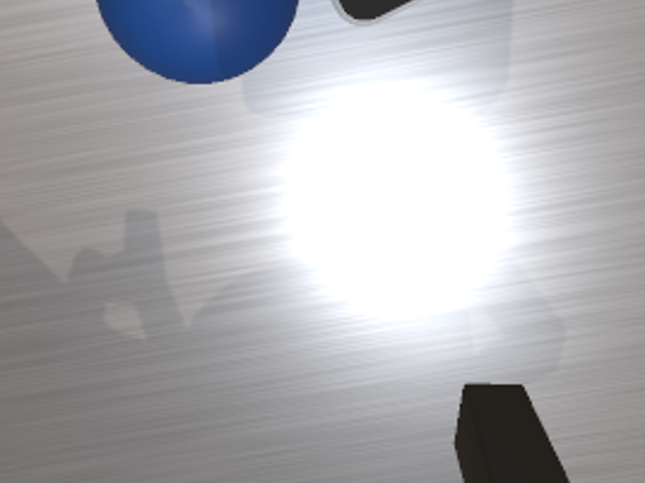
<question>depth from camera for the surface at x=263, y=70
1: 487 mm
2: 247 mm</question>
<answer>2</answer>
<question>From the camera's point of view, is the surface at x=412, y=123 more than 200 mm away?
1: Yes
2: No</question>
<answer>1</answer>
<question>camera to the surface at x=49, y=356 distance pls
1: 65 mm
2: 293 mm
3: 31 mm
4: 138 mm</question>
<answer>2</answer>
